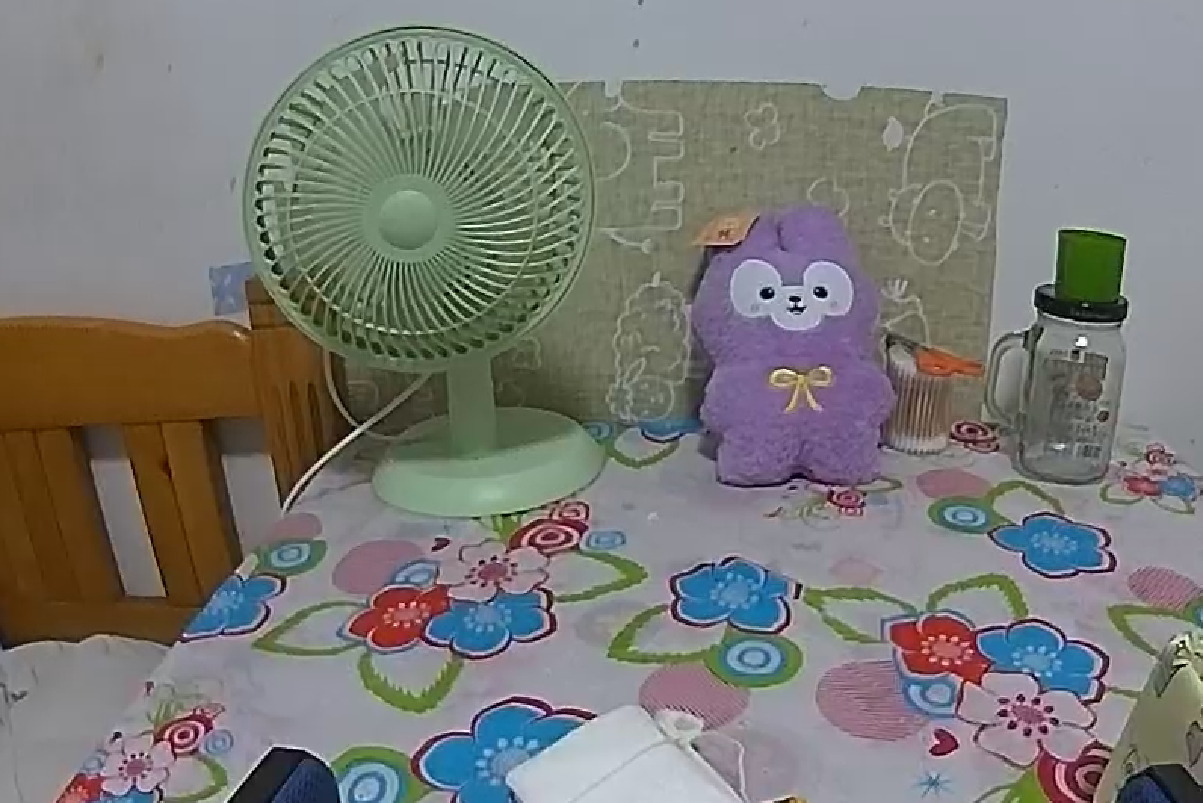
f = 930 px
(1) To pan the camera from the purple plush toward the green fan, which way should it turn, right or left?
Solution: left
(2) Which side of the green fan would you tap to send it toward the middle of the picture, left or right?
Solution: left
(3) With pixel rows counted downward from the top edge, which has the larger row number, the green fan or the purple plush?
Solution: the purple plush
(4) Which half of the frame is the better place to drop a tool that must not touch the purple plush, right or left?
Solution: left
